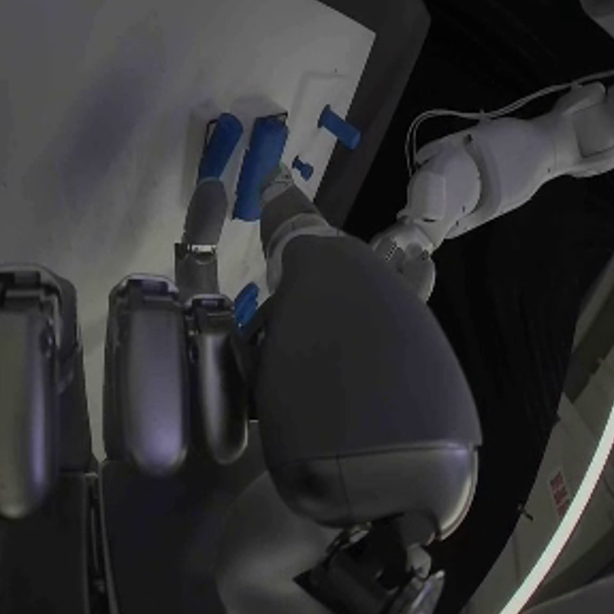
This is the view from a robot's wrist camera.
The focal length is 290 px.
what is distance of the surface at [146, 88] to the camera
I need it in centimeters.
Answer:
Roughly 9.7 centimeters
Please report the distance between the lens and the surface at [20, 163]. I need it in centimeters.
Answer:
Roughly 6.3 centimeters
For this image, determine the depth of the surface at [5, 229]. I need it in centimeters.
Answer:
Roughly 6.8 centimeters
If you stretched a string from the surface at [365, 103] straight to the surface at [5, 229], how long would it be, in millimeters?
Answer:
Roughly 435 millimeters
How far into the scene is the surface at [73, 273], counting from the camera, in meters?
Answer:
Roughly 0.113 meters
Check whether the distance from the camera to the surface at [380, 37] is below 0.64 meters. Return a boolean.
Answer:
True
